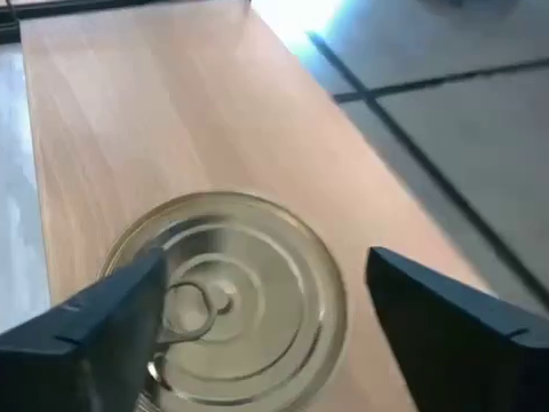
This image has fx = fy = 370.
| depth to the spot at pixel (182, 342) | 161 mm |
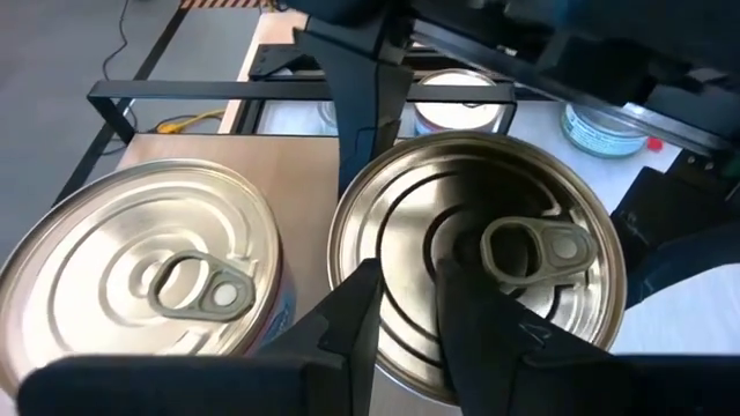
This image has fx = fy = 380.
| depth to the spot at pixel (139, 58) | 1579 mm |
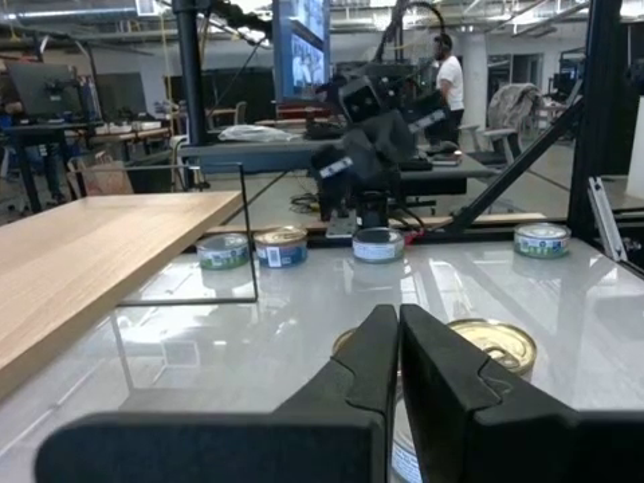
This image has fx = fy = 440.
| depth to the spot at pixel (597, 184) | 678 mm |
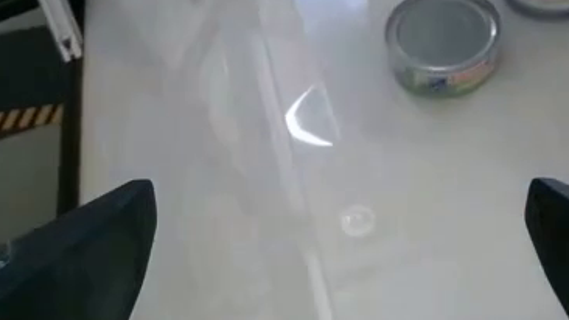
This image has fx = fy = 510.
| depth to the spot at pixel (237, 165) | 406 mm |
